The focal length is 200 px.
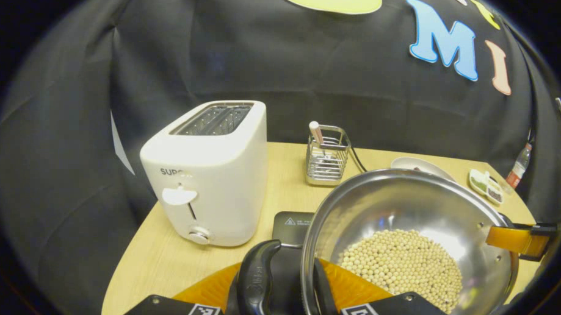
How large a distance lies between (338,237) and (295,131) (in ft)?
1.434

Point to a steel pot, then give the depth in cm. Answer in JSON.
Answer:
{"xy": [412, 212], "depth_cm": 20.7}

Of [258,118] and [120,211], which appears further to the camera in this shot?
[120,211]

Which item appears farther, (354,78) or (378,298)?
(354,78)

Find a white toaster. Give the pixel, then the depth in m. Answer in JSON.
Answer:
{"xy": [210, 173], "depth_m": 0.173}

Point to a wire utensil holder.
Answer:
(325, 155)

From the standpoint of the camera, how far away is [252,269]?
0.098 meters

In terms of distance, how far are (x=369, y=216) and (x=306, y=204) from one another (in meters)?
0.142

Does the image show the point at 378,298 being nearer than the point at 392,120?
Yes

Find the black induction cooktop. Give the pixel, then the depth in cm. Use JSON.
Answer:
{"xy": [293, 227], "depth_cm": 22.3}

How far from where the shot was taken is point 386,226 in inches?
8.08

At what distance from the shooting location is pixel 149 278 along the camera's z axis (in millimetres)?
179

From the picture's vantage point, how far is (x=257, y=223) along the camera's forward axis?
0.940ft

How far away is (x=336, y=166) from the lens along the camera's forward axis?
0.396 metres

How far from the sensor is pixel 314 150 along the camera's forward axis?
40.7cm

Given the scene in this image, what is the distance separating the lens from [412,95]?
0.495 meters

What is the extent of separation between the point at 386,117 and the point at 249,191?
20.79 inches

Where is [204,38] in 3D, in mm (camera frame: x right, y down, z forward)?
(-206, -373, 408)

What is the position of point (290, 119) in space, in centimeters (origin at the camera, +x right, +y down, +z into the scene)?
(3.0, -12.7, 55.5)

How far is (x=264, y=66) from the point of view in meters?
0.465

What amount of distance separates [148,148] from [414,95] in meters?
0.689
